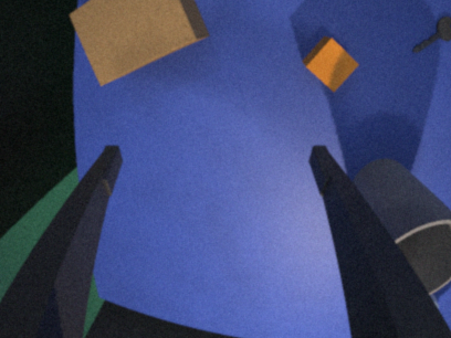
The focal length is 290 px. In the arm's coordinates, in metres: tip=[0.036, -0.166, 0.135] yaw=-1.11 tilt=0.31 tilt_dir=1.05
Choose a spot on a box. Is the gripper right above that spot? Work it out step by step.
Box: pixel (138, 20)
Where the gripper would land: (236, 100)
Gap right in the picture ≈ -0.066 m
Gap up in the picture ≈ 0.071 m
Picture right, in the arm's axes = (cos(yaw), sin(yaw)) = (cos(-1.11), sin(-1.11)) = (0.445, -0.896)
Picture up, in the arm's axes = (-sin(yaw), cos(yaw)) = (0.896, 0.445)
Move = gap right × picture right + gap up × picture up = -0.066 × (0.445, -0.896) + 0.071 × (0.896, 0.445) = (0.034, 0.091) m
Goal = tip + move = (0.036, -0.166) + (0.034, 0.091) = (0.070, -0.075) m
Length of the move = √(0.034² + 0.091²) = 0.097 m
Lined up (within 0.02 m)? 0.097 ≥ 0.02, so no
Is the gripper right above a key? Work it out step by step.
Key: pixel (440, 33)
Where the gripper would land: (236, 100)
Gap right in the picture ≈ 0.178 m
Gap up in the picture ≈ 0.080 m
Picture right, in the arm's axes = (cos(yaw), sin(yaw)) = (cos(-1.11), sin(-1.11)) = (0.445, -0.896)
Picture up, in the arm's axes = (-sin(yaw), cos(yaw)) = (0.896, 0.445)
Move = gap right × picture right + gap up × picture up = 0.178 × (0.445, -0.896) + 0.080 × (0.896, 0.445) = (0.151, -0.124) m
Goal = tip + move = (0.036, -0.166) + (0.151, -0.124) = (0.187, -0.290) m
Length of the move = √(0.151² + (-0.124)²) = 0.195 m
Lined up (within 0.02 m)? 0.195 ≥ 0.02, so no
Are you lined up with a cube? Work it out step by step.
Cube: pixel (329, 63)
Where the gripper would land: (236, 100)
Gap right in the picture ≈ 0.070 m
Gap up in the picture ≈ 0.042 m
Picture right, in the arm's axes = (cos(yaw), sin(yaw)) = (cos(-1.11), sin(-1.11)) = (0.445, -0.896)
Picture up, in the arm's axes = (-sin(yaw), cos(yaw)) = (0.896, 0.445)
Move = gap right × picture right + gap up × picture up = 0.070 × (0.445, -0.896) + 0.042 × (0.896, 0.445) = (0.069, -0.044) m
Goal = tip + move = (0.036, -0.166) + (0.069, -0.044) = (0.105, -0.210) m
Length of the move = √(0.069² + (-0.044)²) = 0.082 m
Lined up (within 0.02 m)? 0.082 ≥ 0.02, so no
